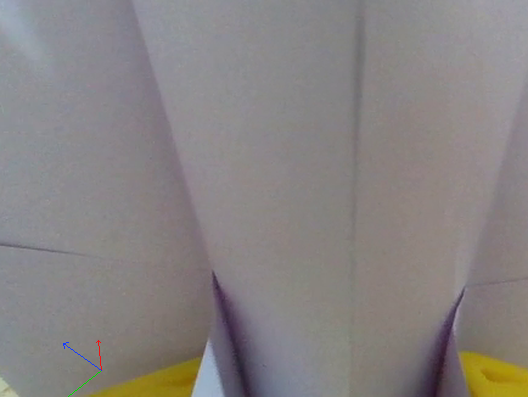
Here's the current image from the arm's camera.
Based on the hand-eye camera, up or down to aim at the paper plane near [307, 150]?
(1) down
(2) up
2
